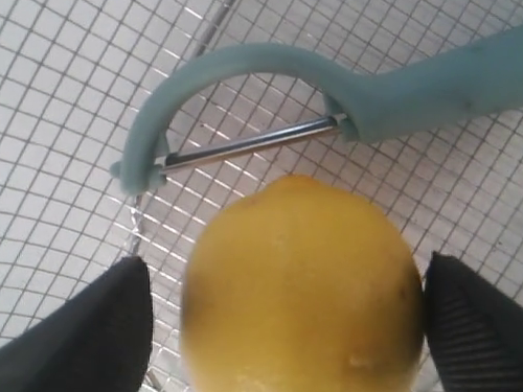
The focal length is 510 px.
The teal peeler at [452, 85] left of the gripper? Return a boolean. False
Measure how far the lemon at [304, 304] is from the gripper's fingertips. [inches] 0.8
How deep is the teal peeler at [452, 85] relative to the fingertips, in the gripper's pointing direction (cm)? 2.8
